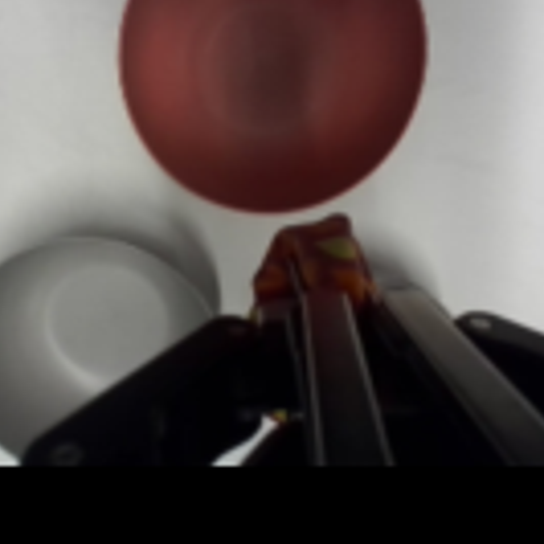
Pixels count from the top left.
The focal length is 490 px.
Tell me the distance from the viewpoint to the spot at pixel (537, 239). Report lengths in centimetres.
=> 39.1 centimetres
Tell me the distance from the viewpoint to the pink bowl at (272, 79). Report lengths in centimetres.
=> 32.8 centimetres
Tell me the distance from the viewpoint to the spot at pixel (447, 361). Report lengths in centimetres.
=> 9.5 centimetres
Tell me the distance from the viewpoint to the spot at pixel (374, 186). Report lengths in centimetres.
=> 36.3 centimetres
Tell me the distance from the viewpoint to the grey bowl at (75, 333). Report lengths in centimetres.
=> 37.4 centimetres
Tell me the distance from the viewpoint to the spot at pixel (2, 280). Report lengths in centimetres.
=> 31.1 centimetres
